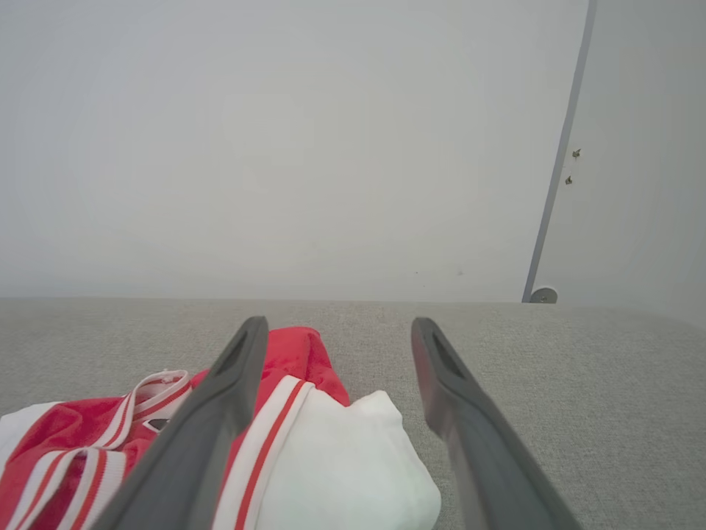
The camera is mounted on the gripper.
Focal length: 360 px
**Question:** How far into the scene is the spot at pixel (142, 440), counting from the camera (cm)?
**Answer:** approximately 17.5cm

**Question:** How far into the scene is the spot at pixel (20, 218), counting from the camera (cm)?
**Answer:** approximately 52.7cm

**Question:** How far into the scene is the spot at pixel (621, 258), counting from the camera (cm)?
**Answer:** approximately 53.1cm

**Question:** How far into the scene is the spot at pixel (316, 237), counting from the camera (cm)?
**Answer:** approximately 50.7cm

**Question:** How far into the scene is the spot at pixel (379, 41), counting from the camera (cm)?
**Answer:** approximately 39.5cm

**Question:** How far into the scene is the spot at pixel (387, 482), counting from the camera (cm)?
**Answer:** approximately 15.2cm

